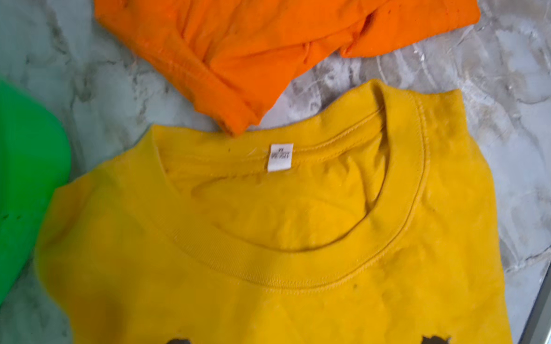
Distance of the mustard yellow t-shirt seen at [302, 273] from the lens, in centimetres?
Maybe 18.3 centimetres.

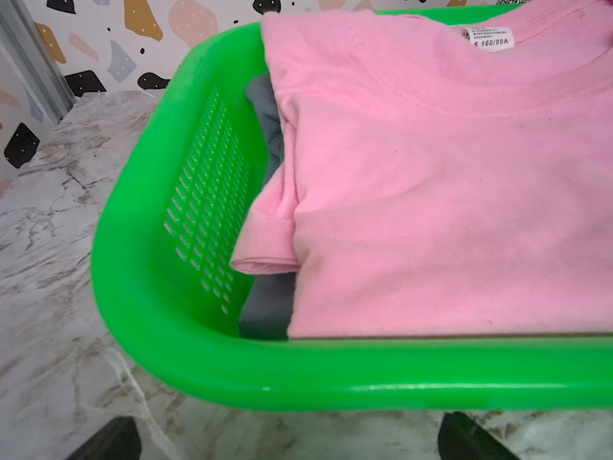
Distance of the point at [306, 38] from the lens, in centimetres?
Maybe 21.1 centimetres.

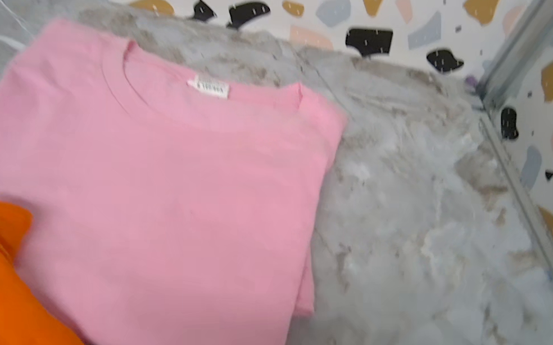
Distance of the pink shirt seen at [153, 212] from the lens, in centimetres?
Maybe 24.9 centimetres.

